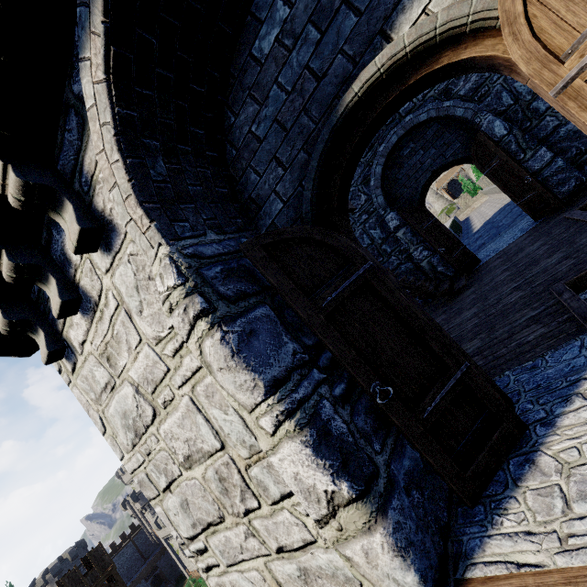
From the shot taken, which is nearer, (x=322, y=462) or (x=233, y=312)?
(x=322, y=462)

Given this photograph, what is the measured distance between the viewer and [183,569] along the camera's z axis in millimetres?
50875

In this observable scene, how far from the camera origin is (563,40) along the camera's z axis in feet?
5.27

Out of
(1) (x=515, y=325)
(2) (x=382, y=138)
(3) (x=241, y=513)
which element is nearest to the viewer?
(3) (x=241, y=513)

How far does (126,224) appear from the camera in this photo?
7.50ft

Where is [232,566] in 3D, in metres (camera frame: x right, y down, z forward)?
(-0.65, 2.90, 3.12)

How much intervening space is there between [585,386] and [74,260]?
466 centimetres

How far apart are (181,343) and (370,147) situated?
8439 mm

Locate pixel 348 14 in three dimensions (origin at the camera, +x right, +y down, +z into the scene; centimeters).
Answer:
(42, -209, 220)

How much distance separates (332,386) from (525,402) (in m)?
1.83

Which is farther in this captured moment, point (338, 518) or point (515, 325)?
point (515, 325)

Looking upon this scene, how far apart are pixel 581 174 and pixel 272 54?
777 centimetres

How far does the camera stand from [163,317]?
2.51 meters

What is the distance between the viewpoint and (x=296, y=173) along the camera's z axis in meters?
2.74

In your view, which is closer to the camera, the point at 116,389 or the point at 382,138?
the point at 116,389

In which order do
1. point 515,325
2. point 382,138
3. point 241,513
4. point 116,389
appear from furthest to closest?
1. point 382,138
2. point 515,325
3. point 116,389
4. point 241,513

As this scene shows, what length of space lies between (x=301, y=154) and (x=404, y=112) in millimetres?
7163

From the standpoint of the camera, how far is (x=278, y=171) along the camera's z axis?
2820mm

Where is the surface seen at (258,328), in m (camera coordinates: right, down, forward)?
(-0.26, 0.26, 2.16)

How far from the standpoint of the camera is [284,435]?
6.19ft

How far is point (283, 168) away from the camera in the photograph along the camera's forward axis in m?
2.78

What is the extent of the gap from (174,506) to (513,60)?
198 inches

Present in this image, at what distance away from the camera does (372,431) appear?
2191 millimetres
